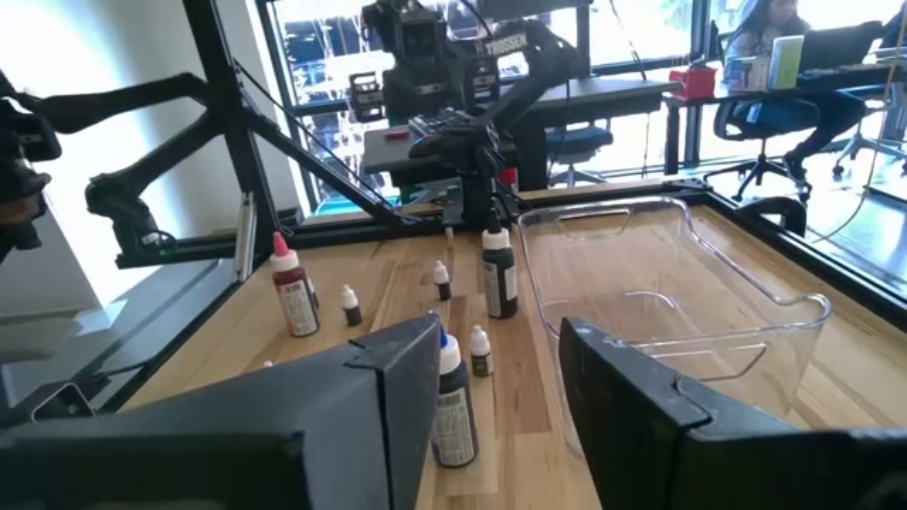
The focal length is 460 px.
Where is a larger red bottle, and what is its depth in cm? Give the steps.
Position in the image: (291, 281)
Edge pixels: (276, 232), (307, 335)
Size in pixels = sqrt((307 - 276)^2 + (335 - 232)^2) = 108 px
Actual size: about 11.9 cm
Distance from the camera = focal length * actual size / size in pixels = 460 * 11.9 / 108 = 50.7 cm
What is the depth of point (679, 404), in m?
0.065
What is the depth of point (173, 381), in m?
0.469
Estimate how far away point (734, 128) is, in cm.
284.0
